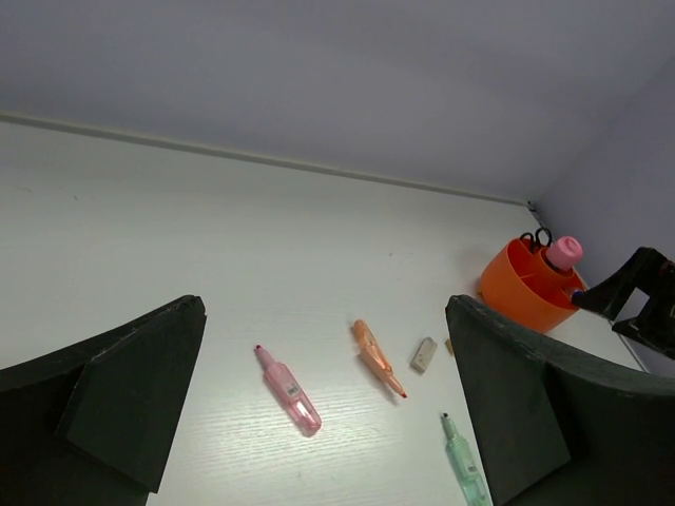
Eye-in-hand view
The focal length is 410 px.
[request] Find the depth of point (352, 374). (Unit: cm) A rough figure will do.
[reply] 51
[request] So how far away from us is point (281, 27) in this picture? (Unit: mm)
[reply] 606
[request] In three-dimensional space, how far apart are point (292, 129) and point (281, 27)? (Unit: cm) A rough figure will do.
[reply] 17
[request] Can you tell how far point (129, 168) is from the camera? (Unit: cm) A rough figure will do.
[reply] 60
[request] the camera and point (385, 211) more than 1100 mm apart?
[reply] No
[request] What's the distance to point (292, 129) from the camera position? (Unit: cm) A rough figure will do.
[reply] 74
